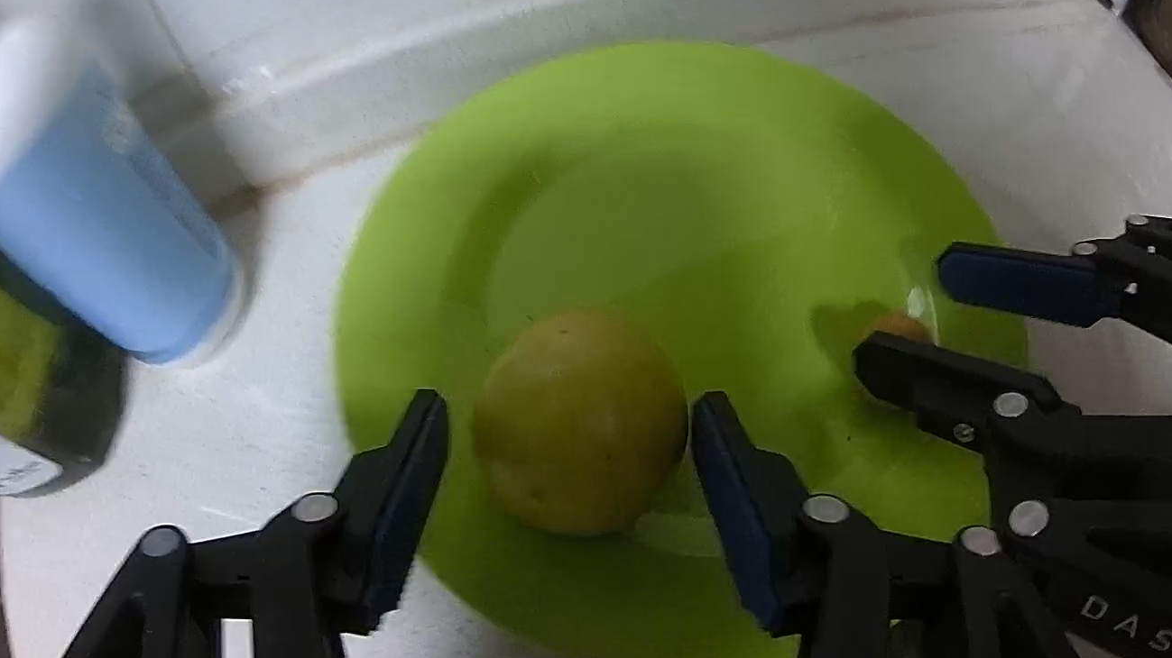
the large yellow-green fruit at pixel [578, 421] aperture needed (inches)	1.6
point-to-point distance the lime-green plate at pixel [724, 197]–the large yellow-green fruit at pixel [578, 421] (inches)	4.7
